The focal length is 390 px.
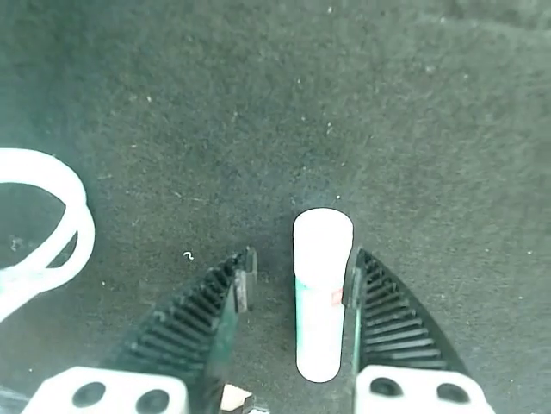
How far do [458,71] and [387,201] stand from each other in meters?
0.05

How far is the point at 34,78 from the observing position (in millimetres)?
135

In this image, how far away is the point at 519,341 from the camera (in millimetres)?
191

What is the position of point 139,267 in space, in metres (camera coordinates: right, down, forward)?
(-0.060, 0.030, 0.179)

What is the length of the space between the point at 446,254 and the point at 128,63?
0.14 meters

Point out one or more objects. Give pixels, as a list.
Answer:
- teal band (320,302)

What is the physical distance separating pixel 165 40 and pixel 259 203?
6.8 centimetres

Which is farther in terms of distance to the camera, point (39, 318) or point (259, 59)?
point (39, 318)

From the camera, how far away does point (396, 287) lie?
0.352ft

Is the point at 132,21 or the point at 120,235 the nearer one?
the point at 132,21

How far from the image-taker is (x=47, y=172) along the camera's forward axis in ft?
0.50

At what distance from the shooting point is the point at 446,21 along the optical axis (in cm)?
11.8

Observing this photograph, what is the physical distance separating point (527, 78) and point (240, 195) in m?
0.11

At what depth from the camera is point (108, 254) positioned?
0.577 feet

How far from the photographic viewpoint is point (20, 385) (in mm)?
237

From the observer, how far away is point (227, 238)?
16.8cm

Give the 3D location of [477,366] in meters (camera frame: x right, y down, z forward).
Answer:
(0.107, 0.085, 0.203)
